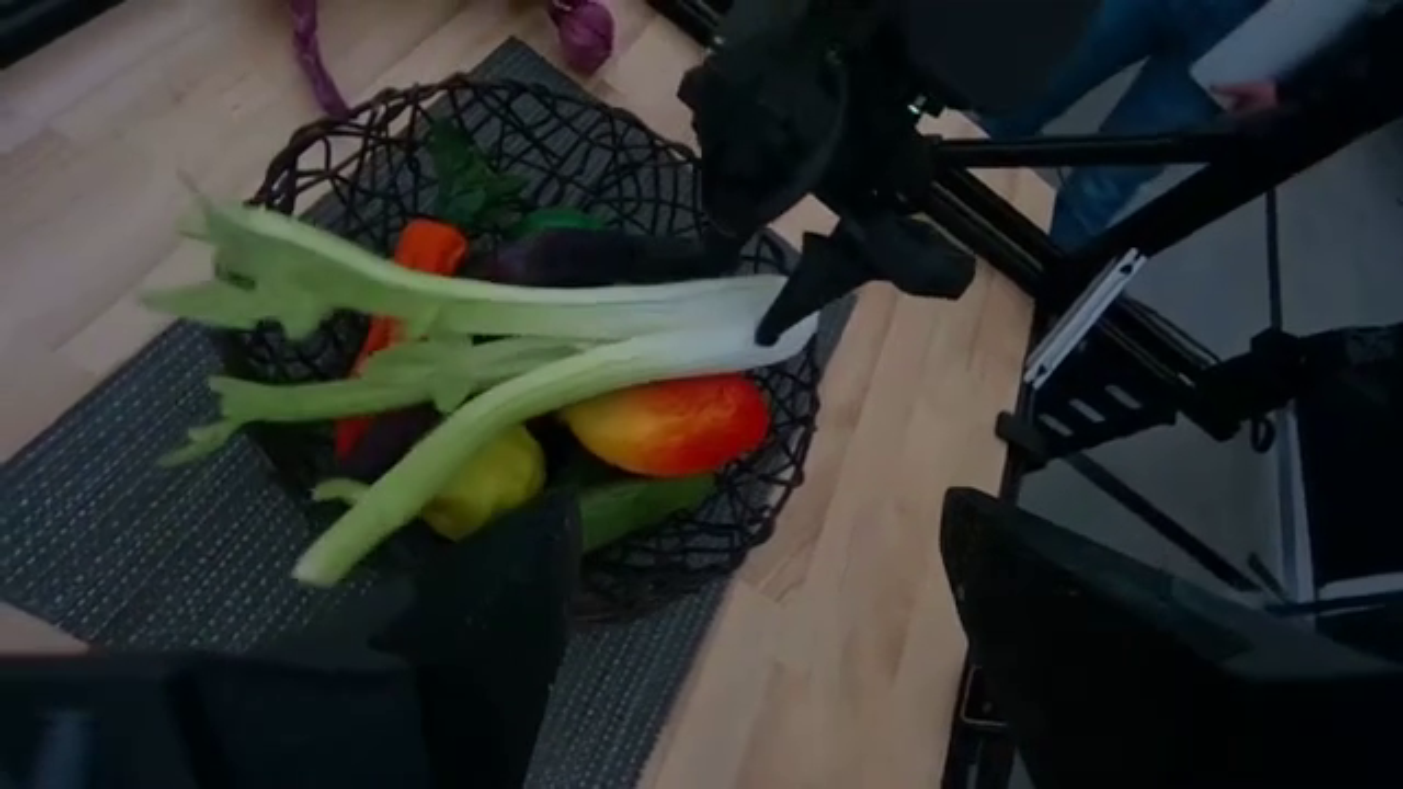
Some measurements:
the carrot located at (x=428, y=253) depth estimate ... 394 millimeters.
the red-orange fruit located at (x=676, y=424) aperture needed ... 51 millimeters.
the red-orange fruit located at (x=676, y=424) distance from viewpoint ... 370 millimeters.
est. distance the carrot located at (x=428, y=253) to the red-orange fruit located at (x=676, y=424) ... 170 millimeters.
